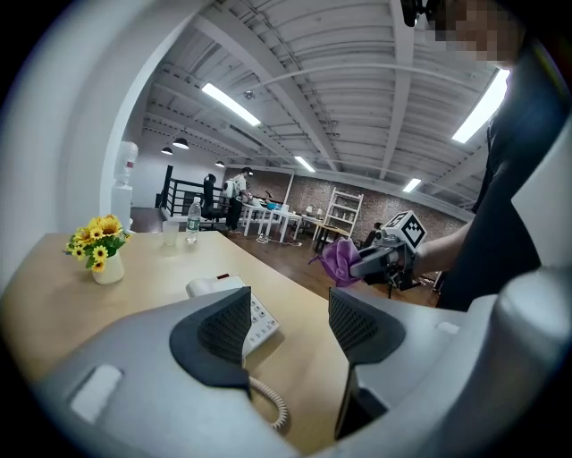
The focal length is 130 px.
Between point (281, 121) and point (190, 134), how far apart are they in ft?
12.335

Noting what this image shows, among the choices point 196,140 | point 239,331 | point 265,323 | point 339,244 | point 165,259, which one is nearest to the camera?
point 239,331

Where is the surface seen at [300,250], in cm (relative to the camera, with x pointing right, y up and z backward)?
(37.3, -64.0, -362.1)

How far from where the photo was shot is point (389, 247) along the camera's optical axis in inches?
9.24

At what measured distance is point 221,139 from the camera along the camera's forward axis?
4.023 meters

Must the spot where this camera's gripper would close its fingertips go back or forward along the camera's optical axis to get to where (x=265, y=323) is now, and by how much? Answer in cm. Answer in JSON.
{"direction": "forward", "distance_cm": 18.2}

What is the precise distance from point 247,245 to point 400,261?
9.560 feet

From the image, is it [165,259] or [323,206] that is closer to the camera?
[165,259]

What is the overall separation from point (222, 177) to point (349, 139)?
542.5cm

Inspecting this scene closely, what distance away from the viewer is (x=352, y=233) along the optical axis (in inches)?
179.90

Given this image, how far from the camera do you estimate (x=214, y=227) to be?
271.6 centimetres

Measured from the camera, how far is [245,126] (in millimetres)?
3199

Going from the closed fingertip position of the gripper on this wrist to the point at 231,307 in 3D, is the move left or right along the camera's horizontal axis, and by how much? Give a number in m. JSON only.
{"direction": "left", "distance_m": 0.038}

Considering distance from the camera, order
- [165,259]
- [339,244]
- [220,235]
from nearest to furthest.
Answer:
1. [339,244]
2. [165,259]
3. [220,235]

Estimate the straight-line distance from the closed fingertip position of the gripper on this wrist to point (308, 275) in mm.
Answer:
2466

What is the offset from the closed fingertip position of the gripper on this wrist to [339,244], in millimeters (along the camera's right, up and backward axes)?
(94, 18, -144)

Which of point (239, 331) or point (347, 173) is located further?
point (347, 173)

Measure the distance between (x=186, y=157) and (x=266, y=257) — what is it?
5366 millimetres

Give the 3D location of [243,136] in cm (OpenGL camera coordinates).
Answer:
(-142.5, 296.0, -383.5)

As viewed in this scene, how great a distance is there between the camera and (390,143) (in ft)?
6.912

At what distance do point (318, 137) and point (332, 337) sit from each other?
11.416 feet

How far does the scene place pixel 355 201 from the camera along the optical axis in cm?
466.6

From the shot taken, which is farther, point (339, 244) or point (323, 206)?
point (323, 206)

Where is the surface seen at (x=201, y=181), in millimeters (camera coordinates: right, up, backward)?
(-3746, 1994, -5181)

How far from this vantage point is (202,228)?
2.501 m

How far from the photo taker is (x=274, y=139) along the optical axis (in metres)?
3.838

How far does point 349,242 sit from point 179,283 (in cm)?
49.3
